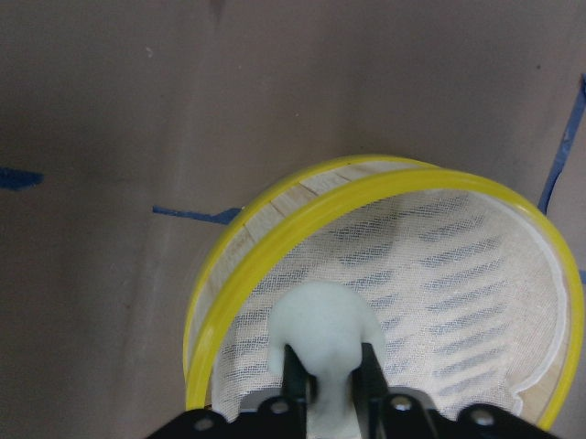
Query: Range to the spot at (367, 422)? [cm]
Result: Close to 12.5 centimeters.
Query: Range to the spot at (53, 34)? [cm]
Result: Close to 18.8 centimeters.
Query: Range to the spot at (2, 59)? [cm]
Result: Close to 18.5 centimeters.
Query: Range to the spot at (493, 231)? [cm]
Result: Close to 24.1 centimeters.
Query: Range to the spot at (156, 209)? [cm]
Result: Close to 22.0 centimeters.
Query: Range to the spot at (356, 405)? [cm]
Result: Close to 14.1 centimeters.
